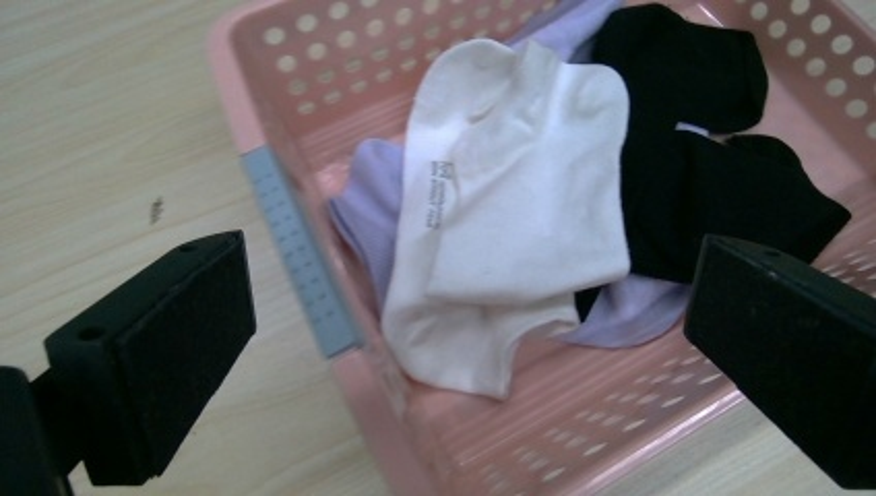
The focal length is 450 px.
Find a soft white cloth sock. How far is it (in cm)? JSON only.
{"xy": [534, 238], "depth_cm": 19.4}
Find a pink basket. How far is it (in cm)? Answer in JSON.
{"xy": [321, 63], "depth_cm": 21.5}
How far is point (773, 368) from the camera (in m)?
0.073
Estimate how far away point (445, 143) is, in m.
0.243
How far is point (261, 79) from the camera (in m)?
0.203
